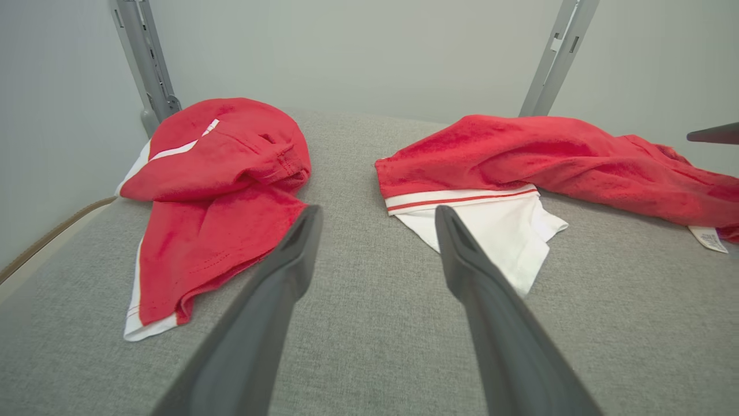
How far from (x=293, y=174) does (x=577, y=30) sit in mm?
738

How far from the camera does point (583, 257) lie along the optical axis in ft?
0.78

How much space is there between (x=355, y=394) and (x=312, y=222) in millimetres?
128

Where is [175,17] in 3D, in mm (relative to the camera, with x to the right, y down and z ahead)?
(-489, -454, 676)

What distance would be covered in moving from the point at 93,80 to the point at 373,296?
2.384 ft

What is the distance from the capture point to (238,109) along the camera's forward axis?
13.77 inches

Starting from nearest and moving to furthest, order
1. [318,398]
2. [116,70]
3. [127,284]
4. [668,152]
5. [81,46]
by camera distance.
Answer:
[318,398] → [127,284] → [668,152] → [81,46] → [116,70]

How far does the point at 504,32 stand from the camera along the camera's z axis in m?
0.63

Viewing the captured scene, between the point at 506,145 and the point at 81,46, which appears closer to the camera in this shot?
the point at 506,145

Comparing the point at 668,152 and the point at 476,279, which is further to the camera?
the point at 668,152

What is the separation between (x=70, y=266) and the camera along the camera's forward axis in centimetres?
21.0

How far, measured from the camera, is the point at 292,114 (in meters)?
0.47

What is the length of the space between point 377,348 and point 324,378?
3.6 cm

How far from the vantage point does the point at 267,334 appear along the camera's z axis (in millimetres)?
65

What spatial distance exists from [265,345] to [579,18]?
838 mm

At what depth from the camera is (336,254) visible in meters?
0.23

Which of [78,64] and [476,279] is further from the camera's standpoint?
[78,64]

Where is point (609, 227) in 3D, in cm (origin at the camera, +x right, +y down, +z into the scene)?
(24.0, 3.0, 27.1)

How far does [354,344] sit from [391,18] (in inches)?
26.96

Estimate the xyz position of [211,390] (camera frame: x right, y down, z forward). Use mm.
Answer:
(-30, 37, 52)

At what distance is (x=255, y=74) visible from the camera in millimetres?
745

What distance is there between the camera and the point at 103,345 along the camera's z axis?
166 millimetres

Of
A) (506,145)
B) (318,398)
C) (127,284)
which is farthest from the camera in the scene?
(506,145)
